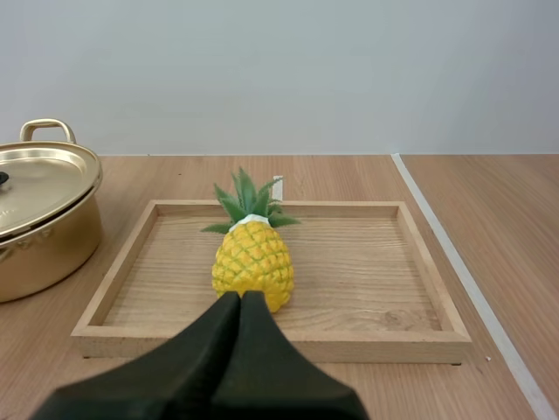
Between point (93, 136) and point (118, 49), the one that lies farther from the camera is point (93, 136).
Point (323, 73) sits 41 cm from the camera.
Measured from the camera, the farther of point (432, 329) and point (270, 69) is point (270, 69).
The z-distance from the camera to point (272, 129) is 45 cm.
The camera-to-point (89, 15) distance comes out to 38 cm.
